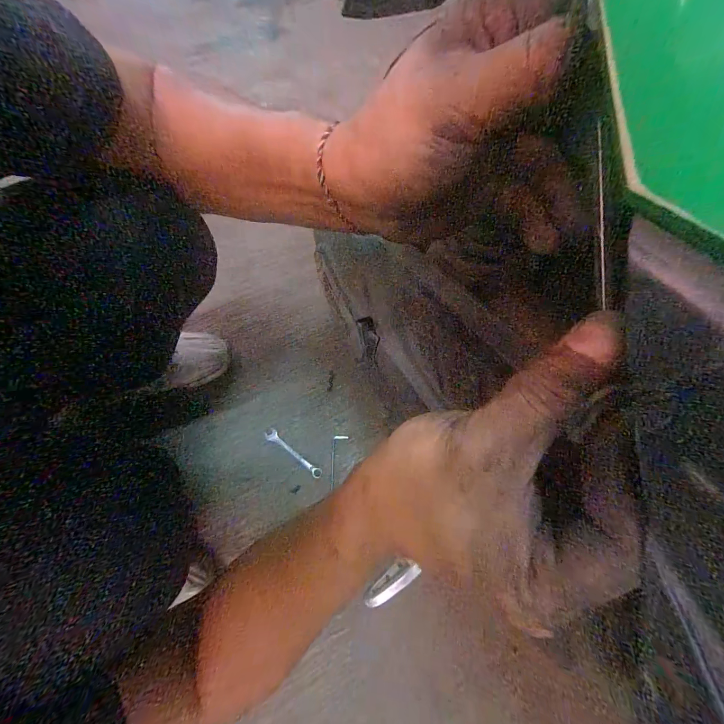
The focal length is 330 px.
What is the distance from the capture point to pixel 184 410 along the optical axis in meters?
0.562

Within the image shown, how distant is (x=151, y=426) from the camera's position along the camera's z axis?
53.6cm

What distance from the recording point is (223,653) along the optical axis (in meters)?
0.459

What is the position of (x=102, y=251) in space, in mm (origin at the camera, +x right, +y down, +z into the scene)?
(-273, -117, 351)

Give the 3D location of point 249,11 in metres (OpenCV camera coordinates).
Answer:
(-0.333, -1.031, 0.973)

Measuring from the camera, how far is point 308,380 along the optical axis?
61.3 centimetres

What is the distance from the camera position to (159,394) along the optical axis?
55.7 cm

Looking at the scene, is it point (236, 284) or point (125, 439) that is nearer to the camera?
point (125, 439)

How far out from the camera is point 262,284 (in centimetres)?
67.6

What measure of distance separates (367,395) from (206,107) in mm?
452

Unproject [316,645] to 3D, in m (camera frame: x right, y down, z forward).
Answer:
(-0.068, 0.414, 0.492)

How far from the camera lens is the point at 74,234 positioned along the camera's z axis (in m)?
0.334

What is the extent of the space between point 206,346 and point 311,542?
0.372m

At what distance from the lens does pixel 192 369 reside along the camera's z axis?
570 mm

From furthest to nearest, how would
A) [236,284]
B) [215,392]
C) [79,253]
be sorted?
[236,284] > [215,392] > [79,253]

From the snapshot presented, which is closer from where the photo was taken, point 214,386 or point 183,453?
point 183,453

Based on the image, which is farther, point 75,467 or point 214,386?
point 214,386

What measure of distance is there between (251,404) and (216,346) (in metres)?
0.120

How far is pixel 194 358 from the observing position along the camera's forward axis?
1.873 ft

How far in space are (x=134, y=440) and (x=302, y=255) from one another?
442 millimetres

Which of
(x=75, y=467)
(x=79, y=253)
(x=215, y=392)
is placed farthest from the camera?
(x=215, y=392)

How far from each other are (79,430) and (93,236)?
0.311 metres

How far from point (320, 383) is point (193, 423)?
221 millimetres
